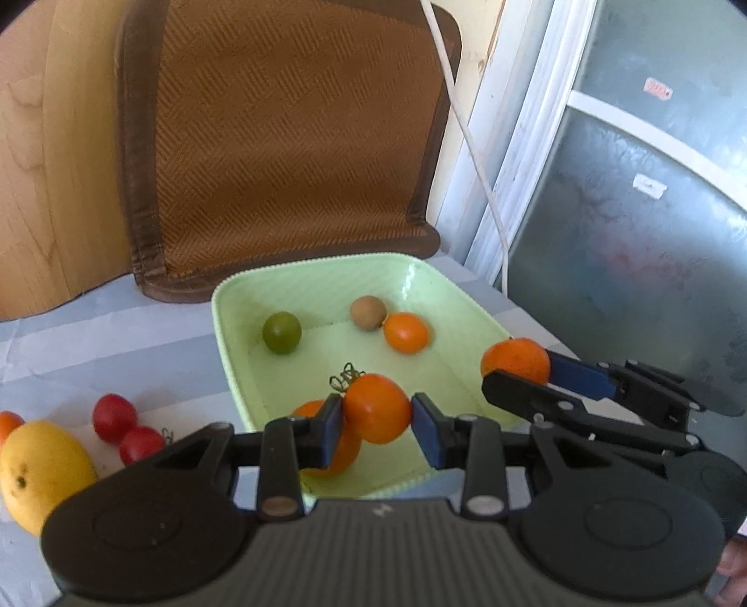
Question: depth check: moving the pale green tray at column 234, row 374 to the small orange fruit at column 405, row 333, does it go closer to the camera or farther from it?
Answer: farther

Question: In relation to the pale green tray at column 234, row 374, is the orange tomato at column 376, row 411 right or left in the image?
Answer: right

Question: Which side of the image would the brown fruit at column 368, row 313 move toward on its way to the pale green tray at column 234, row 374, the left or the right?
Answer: left

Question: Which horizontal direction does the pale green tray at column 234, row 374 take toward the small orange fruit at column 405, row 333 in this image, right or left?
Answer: right

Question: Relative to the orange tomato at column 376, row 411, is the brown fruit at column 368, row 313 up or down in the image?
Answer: up

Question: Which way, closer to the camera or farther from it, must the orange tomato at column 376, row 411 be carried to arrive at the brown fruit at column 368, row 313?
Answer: farther

